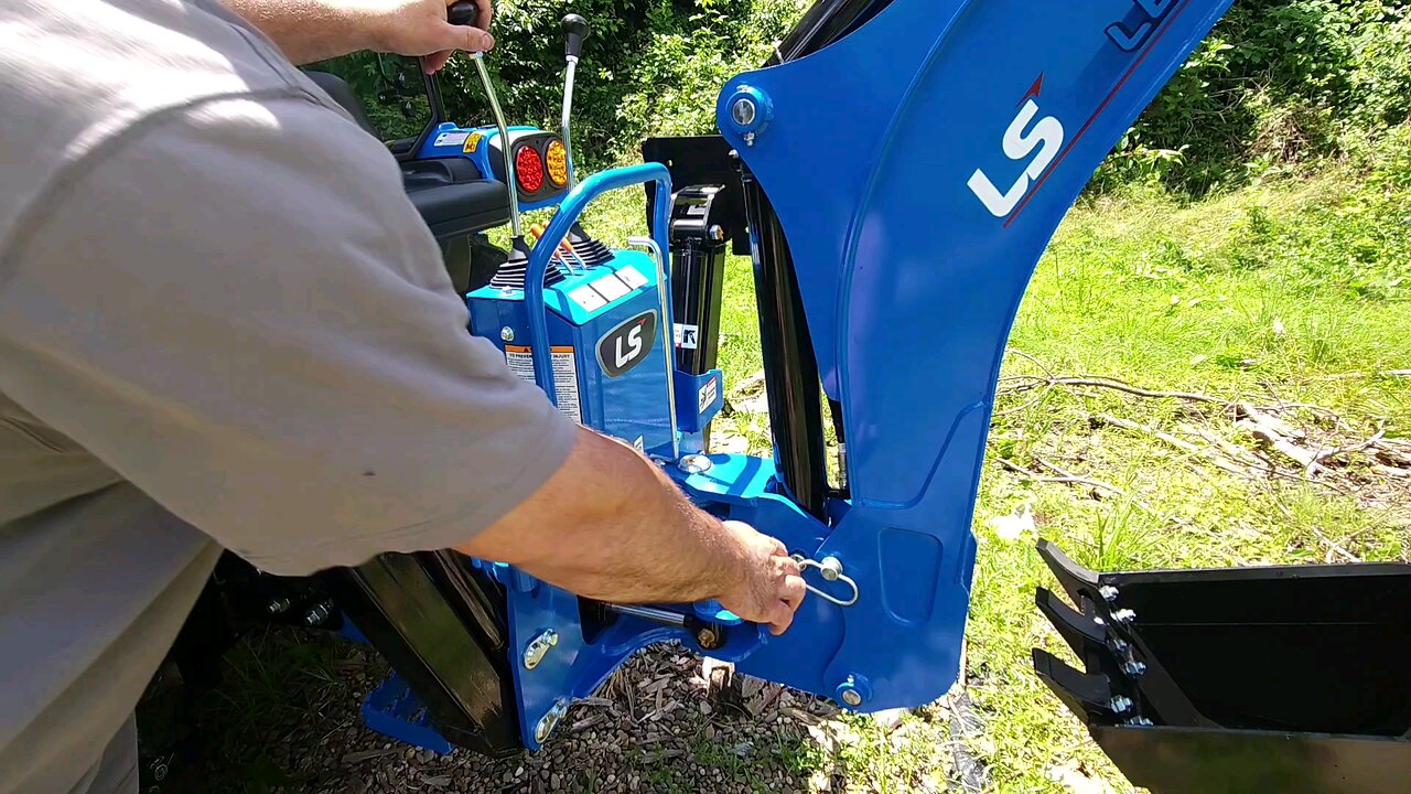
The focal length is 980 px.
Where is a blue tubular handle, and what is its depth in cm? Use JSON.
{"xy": [559, 236], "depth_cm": 123.1}
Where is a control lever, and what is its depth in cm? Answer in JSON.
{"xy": [564, 130], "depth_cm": 134.5}
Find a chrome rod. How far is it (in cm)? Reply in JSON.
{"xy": [502, 143], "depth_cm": 121.7}
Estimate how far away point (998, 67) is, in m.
1.064
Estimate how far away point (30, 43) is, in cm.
59.8
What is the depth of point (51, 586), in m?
0.771
